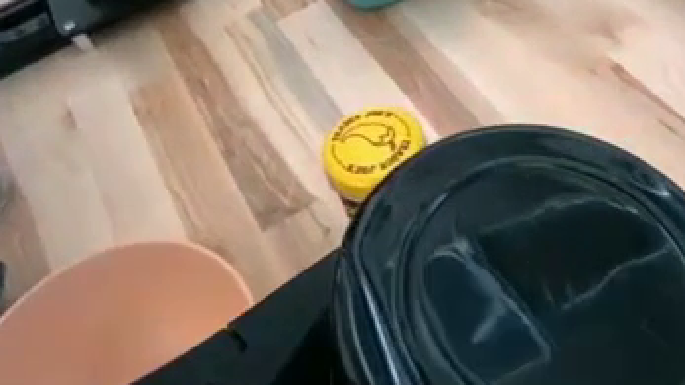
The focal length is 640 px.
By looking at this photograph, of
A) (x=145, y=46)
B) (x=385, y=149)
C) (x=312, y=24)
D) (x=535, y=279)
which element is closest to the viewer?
(x=535, y=279)

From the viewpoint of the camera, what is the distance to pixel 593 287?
0.060 metres

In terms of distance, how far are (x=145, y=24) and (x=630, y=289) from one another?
1.901ft

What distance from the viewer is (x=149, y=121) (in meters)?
0.508

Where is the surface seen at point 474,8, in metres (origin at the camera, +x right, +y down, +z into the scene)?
(0.104, -0.144, 0.487)

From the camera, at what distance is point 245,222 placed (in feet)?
1.409

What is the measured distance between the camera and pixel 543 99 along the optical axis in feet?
1.376

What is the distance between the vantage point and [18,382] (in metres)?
0.341

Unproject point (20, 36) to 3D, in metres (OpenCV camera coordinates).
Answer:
(-0.268, -0.132, 0.576)

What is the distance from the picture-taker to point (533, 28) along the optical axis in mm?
459

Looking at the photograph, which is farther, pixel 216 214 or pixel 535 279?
pixel 216 214

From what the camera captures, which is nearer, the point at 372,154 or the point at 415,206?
the point at 415,206

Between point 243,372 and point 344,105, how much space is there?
1.333 feet

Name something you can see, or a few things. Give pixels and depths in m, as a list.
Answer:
- round yellow lid [376,151]: 0.291 m

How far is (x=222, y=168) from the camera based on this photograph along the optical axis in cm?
46.2

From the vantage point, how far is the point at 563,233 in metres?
0.063

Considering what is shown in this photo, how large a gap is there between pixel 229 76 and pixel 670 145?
32.8cm
